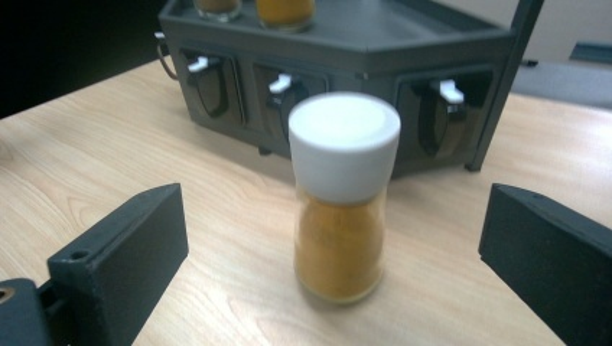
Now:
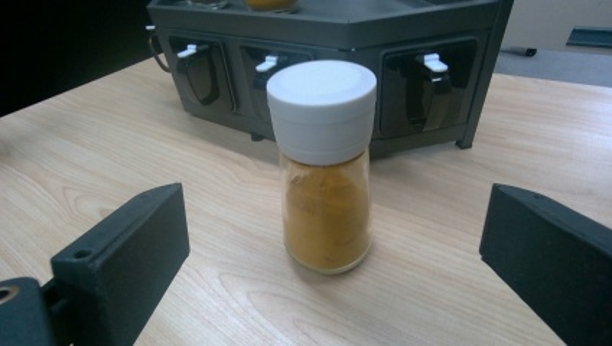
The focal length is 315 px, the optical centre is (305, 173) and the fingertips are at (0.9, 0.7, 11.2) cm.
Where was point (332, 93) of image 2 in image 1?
[357, 135]
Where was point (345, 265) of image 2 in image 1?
[356, 296]
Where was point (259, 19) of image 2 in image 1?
[273, 39]
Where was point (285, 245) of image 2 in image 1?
[294, 270]
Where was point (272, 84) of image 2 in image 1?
[294, 120]
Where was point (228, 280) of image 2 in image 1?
[237, 305]
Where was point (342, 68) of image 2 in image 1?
[365, 106]
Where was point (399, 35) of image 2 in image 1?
[416, 62]
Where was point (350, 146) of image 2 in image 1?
[370, 186]
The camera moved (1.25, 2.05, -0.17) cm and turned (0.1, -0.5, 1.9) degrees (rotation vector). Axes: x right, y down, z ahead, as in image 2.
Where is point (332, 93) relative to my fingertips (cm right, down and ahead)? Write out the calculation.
Same point in image 1: (357, 135)
Lens distortion: small
With the camera's turn undone = (357, 135) rotated by (-0.1, 0.5, -1.9) degrees = (359, 134)
Shift in y = 134 - 93 = 41 px
Pixels from centre = 134 - 173 = -39 px
Depth = (focal length × move down - pixels from centre × move ahead) / shift = (315 × 2.05 - (-39) × (-0.17)) / 41 = (645.75 - 6.63) / 41 = 639.12 / 41 = 15.6 cm
Right of the camera = (x - centre x) × depth / focal length = (332 - 305) × 15.6 / 315 = 1.3 cm
Down from the camera = (y - centre y) × depth / focal length = (93 - 173) × 15.6 / 315 = -4.0 cm
From the fingertips = (right, down, depth) - fingertips = (1.3, -4.0, 15.6) - (0.9, 0.7, 11.2) = (0.4, -4.7, 4.4) cm
If I closed now, would that point be between the fingertips? no
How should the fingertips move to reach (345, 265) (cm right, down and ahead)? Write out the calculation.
Same point in image 1: (356, 296)
Lens distortion: small
With the camera's turn undone = (356, 296) rotated by (-0.1, 0.5, -1.9) degrees = (363, 295)
Shift in y = 295 - 265 = 30 px
Pixels from centre = 295 - 173 = 122 px
Depth = (focal length × move down - pixels from centre × move ahead) / shift = (315 × 2.05 - 122 × (-0.17)) / 30 = (645.75 - (-20.74)) / 30 = 666.49 / 30 = 22.2 cm
Right of the camera = (x - centre x) × depth / focal length = (345 - 305) × 22.2 / 315 = 2.8 cm
Down from the camera = (y - centre y) × depth / focal length = (265 - 173) × 22.2 / 315 = 6.5 cm
From the fingertips = (right, down, depth) - fingertips = (2.8, 6.5, 22.2) - (0.9, 0.7, 11.2) = (1.9, 5.8, 11.0) cm
If I closed now, would that point be between the fingertips? no
